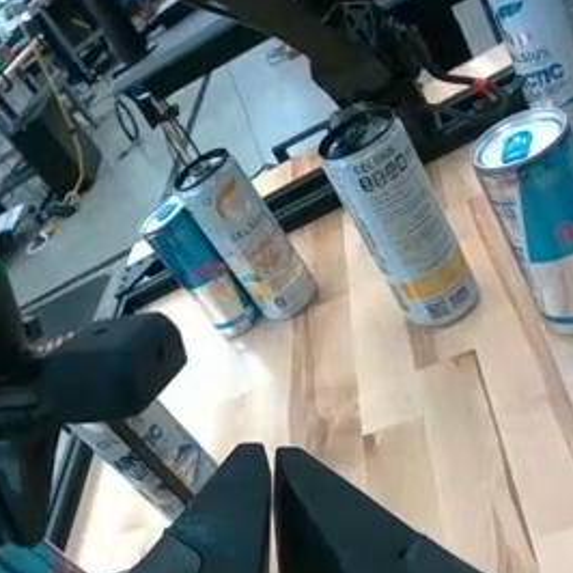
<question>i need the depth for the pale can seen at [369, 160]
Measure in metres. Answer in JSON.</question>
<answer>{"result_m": 0.436}</answer>
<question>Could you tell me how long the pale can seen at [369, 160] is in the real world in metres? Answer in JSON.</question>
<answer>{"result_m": 0.163}</answer>
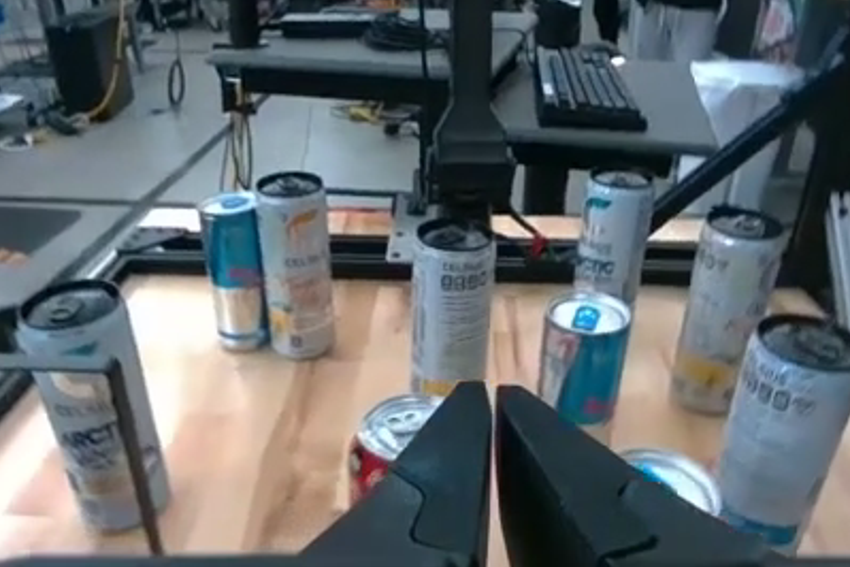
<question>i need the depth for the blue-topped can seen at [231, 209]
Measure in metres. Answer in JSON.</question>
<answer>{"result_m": 0.566}</answer>
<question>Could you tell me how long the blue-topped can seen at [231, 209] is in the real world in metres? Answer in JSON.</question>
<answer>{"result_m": 0.138}</answer>
